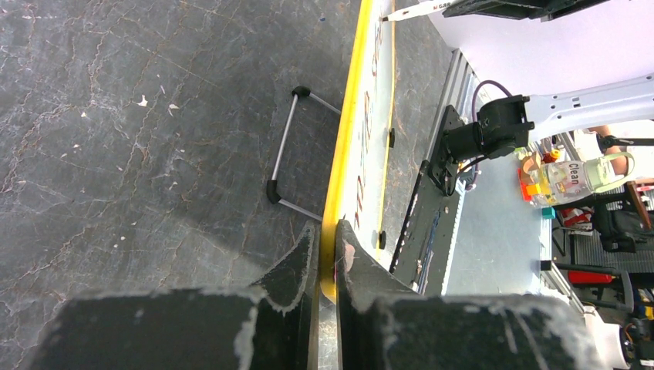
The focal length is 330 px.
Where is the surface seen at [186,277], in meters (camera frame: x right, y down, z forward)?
(-0.124, 0.077, 0.282)

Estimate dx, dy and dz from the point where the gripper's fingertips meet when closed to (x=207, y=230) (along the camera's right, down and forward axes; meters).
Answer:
(-0.112, 0.022, 0.152)

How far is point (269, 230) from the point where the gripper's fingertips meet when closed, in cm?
20.7

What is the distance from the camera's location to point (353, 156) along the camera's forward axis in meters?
0.161

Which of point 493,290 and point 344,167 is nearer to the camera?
point 344,167

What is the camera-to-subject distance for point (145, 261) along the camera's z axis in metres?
0.264

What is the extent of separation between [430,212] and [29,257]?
0.497 m

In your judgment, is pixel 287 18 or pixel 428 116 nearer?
pixel 287 18

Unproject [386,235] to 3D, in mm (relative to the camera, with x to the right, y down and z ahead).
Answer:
(77, 70, 470)

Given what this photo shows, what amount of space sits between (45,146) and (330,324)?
0.285m

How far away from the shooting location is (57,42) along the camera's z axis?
0.255m

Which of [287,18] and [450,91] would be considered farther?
[450,91]

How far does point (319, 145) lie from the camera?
0.418m

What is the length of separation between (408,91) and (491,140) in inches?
6.50

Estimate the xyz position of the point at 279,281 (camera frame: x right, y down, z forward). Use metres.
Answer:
(-0.013, 0.024, 0.082)

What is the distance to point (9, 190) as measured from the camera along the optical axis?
0.722 feet

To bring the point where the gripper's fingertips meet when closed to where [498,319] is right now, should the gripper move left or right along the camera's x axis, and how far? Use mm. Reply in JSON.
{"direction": "right", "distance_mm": 18}

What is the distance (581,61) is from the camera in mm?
726

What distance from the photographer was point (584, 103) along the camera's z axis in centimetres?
48.4

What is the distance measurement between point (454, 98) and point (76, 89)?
658 mm

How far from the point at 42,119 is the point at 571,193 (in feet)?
3.154

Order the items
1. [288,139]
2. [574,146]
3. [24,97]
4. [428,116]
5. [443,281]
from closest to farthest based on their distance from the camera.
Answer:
[24,97]
[288,139]
[443,281]
[428,116]
[574,146]

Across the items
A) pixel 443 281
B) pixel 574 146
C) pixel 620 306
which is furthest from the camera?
pixel 620 306

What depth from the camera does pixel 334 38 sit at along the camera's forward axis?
19.00 inches

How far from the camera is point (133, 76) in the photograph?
287 mm

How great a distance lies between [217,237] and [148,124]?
0.378ft

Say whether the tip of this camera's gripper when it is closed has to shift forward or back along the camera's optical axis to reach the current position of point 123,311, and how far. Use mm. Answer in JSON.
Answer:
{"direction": "back", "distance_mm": 115}
